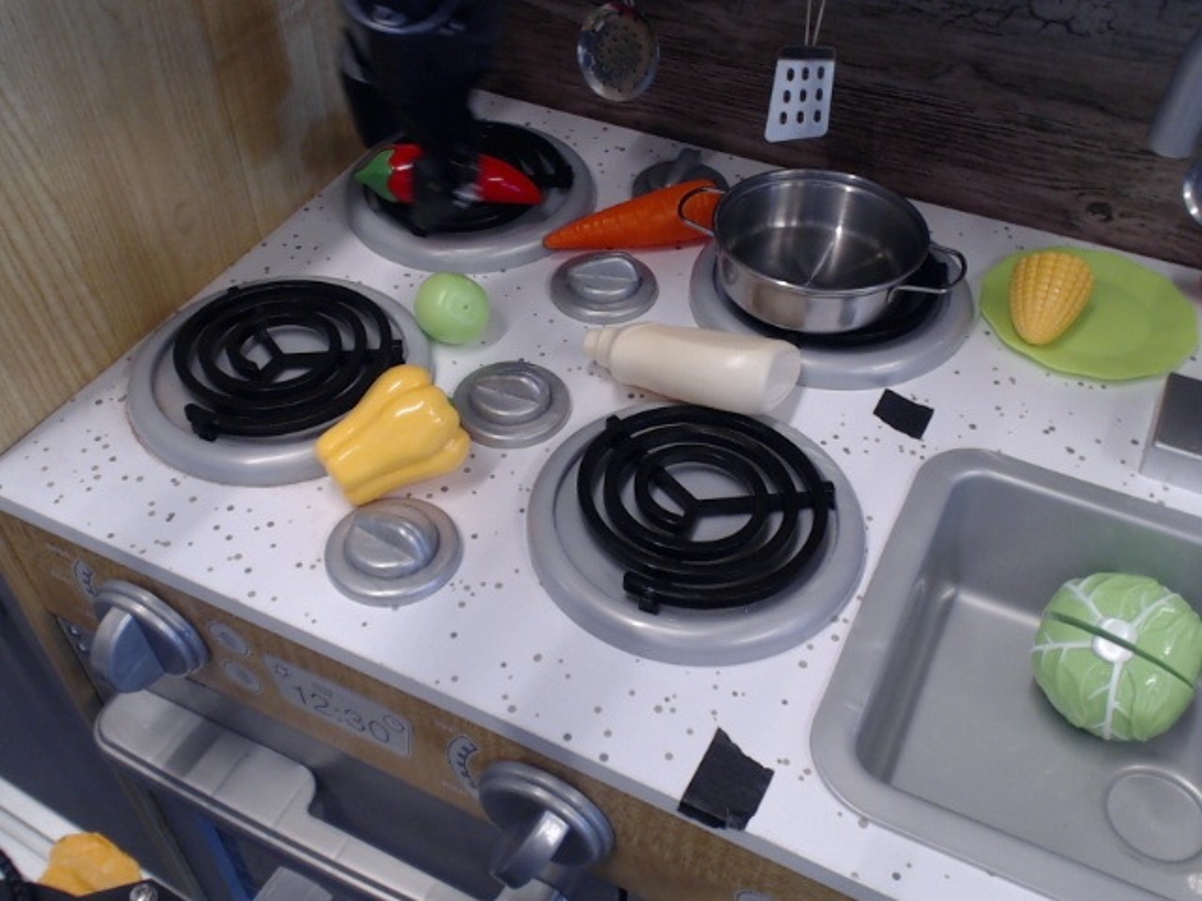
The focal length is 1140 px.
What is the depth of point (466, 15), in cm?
44.3
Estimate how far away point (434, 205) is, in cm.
49.5
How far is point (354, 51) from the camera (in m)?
0.498
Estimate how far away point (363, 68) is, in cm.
50.0
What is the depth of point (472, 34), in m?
0.454
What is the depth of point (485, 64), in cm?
47.5
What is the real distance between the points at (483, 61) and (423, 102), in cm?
3.0
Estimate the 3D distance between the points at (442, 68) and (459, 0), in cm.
3.7
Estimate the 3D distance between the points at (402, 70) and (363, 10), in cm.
2.7
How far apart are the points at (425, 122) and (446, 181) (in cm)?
2.6
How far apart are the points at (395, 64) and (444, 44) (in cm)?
2.1
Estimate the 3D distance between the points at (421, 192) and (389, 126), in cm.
6.9
